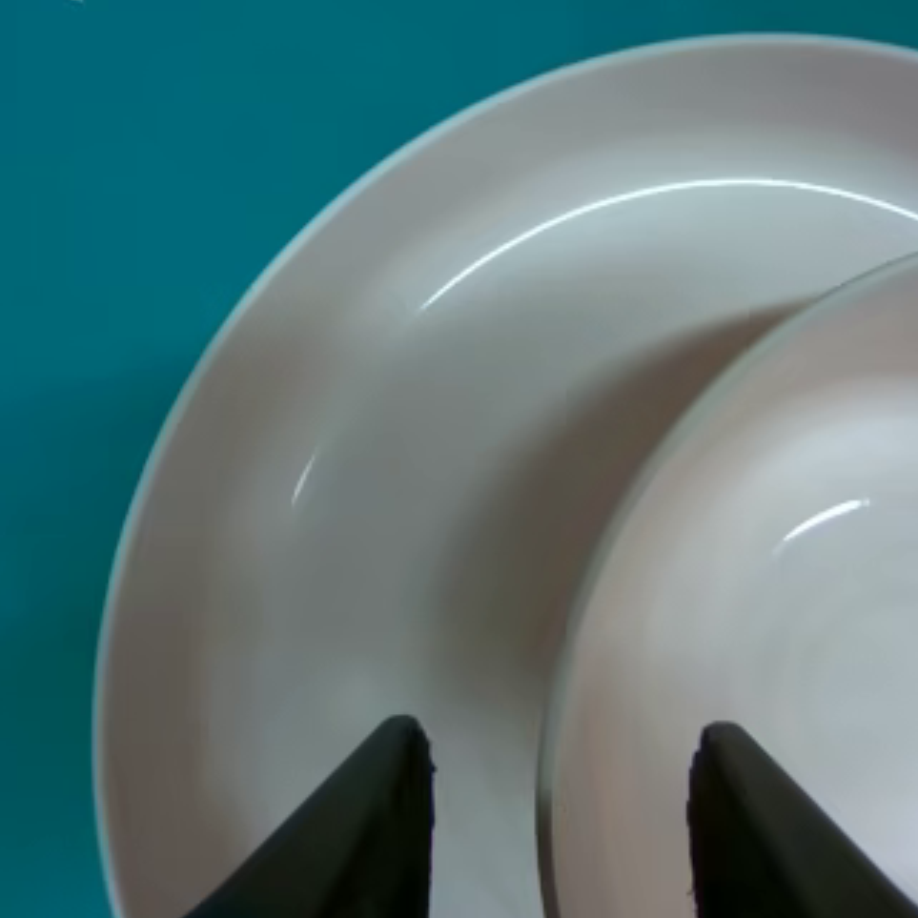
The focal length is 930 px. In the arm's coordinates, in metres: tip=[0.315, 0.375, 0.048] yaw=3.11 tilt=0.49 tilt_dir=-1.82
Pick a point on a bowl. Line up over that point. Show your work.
Bowl: at (907, 633)
Going straight down, the gripper lands at: (523, 671)
Gap right in the picture ≈ 0.059 m
Gap up in the picture ≈ 0.006 m
Picture right, in the arm's axes = (cos(yaw), sin(yaw)) = (cos(3.11), sin(3.11)) = (-1.000, 0.032)
Picture up, in the arm's axes = (-sin(yaw), cos(yaw)) = (-0.032, -1.000)
Move = gap right × picture right + gap up × picture up = 0.059 × (-1.000, 0.032) + 0.006 × (-0.032, -1.000) = (-0.059, -0.004) m
Target = tip + move = (0.315, 0.375) + (-0.059, -0.004) = (0.256, 0.371) m
Length of the move = √((-0.059)² + (-0.004)²) = 0.059 m
Lined up before the move (within 0.02 m)? 0.059 ≥ 0.02, so no
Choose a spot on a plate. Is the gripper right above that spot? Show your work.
Plate: at (310, 493)
Going straight down, the gripper lands at: (523, 671)
Gap right in the picture ≈ -0.032 m
Gap up in the picture ≈ 0.027 m
Picture right, in the arm's axes = (cos(yaw), sin(yaw)) = (cos(3.11), sin(3.11)) = (-1.000, 0.032)
Picture up, in the arm's axes = (-sin(yaw), cos(yaw)) = (-0.032, -1.000)
Move = gap right × picture right + gap up × picture up = -0.032 × (-1.000, 0.032) + 0.027 × (-0.032, -1.000) = (0.031, -0.028) m
Target = tip + move = (0.315, 0.375) + (0.031, -0.028) = (0.346, 0.347) m
Length of the move = √(0.031² + (-0.028)²) = 0.042 m
Lined up (within 0.02 m)? 0.042 ≥ 0.02, so no
